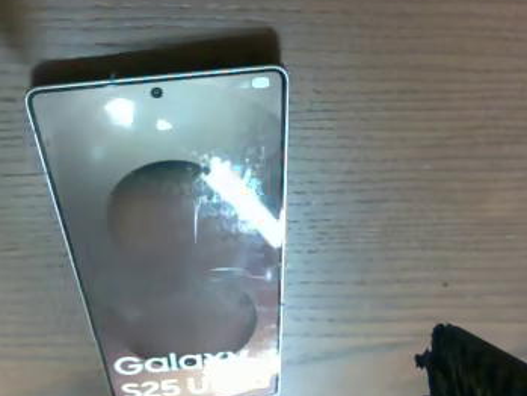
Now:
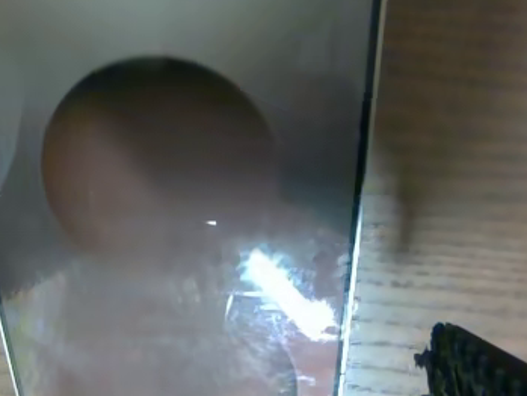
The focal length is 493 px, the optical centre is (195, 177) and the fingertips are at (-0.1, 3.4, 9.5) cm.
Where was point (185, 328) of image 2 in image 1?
[191, 288]
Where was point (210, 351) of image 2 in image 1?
[206, 299]
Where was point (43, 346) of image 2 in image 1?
[108, 306]
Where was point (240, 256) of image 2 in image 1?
[219, 250]
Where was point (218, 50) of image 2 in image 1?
[201, 154]
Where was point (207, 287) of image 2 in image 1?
[203, 267]
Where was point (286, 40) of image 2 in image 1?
[239, 144]
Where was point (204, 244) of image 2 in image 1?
[200, 245]
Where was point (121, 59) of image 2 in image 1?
[149, 162]
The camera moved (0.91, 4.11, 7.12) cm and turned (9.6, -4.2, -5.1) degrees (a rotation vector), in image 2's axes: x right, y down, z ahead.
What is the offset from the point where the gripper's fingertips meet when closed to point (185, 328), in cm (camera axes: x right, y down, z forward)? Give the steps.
In image 1: (191, 288)
Lens distortion: small
With the camera's turn undone = (191, 288) rotated by (-9.6, 4.2, 5.1) degrees = (214, 380)
Disparity in y = 380 - 328 = 52 px
Pixels from centre = 380 - 177 = 203 px
Depth = (focal length × move down - pixels from centre × move ahead) / disparity = (493 × 4.11 - 203 × 7.12) / 52 = (2026.23 - 1445.36) / 52 = 580.87 / 52 = 11.2 cm
Right of the camera = (x - centre x) × depth / focal length = (185 - 195) × 11.2 / 493 = -0.2 cm
Down from the camera = (y - centre y) × depth / focal length = (328 - 177) × 11.2 / 493 = 3.4 cm
Offset = (right, down, depth) - fingertips = (-0.2, 3.4, 11.2) - (-0.1, 3.4, 9.5) = (-0.1, 0.0, 1.7) cm
If I closed now, would that point be between the fingertips? maybe
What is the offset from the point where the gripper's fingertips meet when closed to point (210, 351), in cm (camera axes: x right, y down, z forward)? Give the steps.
In image 1: (206, 299)
Lens distortion: small
With the camera's turn undone = (206, 299) rotated by (-9.6, 4.2, 5.1) degrees = (229, 394)
Disparity in y = 394 - 351 = 43 px
Pixels from centre = 394 - 177 = 217 px
Depth = (focal length × move down - pixels from centre × move ahead) / disparity = (493 × 4.11 - 217 × 7.12) / 43 = (2026.23 - 1545.04) / 43 = 481.19 / 43 = 11.2 cm
Right of the camera = (x - centre x) × depth / focal length = (210 - 195) × 11.2 / 493 = 0.3 cm
Down from the camera = (y - centre y) × depth / focal length = (351 - 177) × 11.2 / 493 = 4.0 cm
Offset = (right, down, depth) - fingertips = (0.3, 4.0, 11.2) - (-0.1, 3.4, 9.5) = (0.4, 0.6, 1.7) cm
If I closed now, would that point be between the fingertips? maybe
